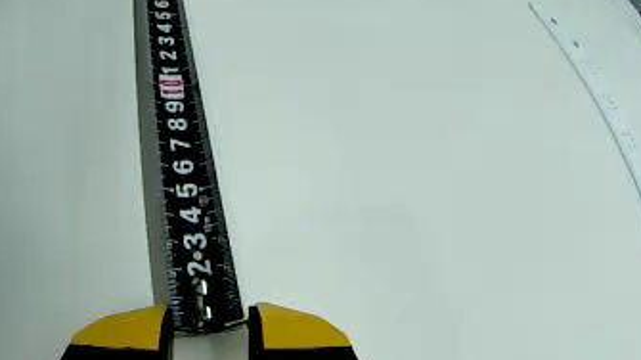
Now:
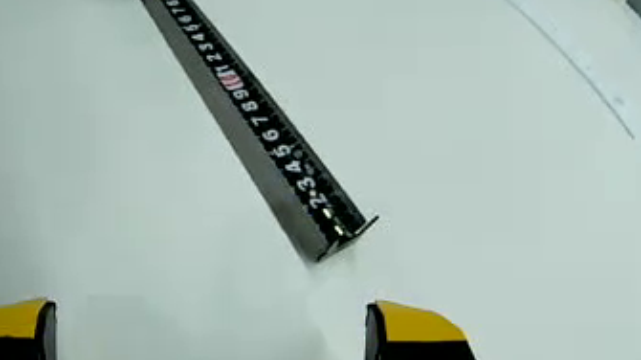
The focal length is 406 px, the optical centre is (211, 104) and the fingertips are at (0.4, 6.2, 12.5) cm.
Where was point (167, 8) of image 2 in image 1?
out of view
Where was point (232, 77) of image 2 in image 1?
[176, 84]
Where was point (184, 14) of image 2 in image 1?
out of view
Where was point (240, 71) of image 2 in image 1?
[188, 79]
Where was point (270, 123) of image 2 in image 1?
[190, 152]
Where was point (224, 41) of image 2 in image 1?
[188, 39]
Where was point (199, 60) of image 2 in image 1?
[149, 55]
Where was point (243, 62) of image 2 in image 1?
[196, 69]
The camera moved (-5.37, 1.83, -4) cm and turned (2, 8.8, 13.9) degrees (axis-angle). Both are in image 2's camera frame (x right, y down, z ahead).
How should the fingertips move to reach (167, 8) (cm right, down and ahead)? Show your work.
Match in image 1: out of view, so can't triangulate
Estimated depth ≈ 25.4 cm
Right of the camera ≈ -2.9 cm
Down from the camera ≈ -6.2 cm
Offset = (right, down, depth) − fingertips = (-2.9, -6.2, 25.4) − (0.4, 6.2, 12.5) = (-3.3, -12.4, 12.9) cm
Between the fingers? no
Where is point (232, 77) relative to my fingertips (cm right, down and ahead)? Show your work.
Match in image 1: (176, 84)
Lens distortion: small
Corrected for the turn = (176, 84) rotated by (-2, -8.8, -13.9) degrees = (110, 115)
Disparity in x = 110 − 232 = -122 px
Pixels from centre = 110 − 211 = -101 px
Depth = (focal length × move right − pixels from centre × move ahead) / disparity = (406 × (-5.37) − (-101) × (-4)) / (-122) = (-2180.22 − 404) / (-122) = -2584.22 / (-122) = 21.2 cm
Right of the camera = (x − centre x) × depth / focal length = (232 − 211) × 21.2 / 406 = 1.1 cm
Down from the camera = (y − centre y) × depth / focal length = (77 − 104) × 21.2 / 406 = -1.4 cm
Offset = (right, down, depth) − fingertips = (1.1, -1.4, 21.2) − (0.4, 6.2, 12.5) = (0.7, -7.6, 8.7) cm
Between the fingers? no
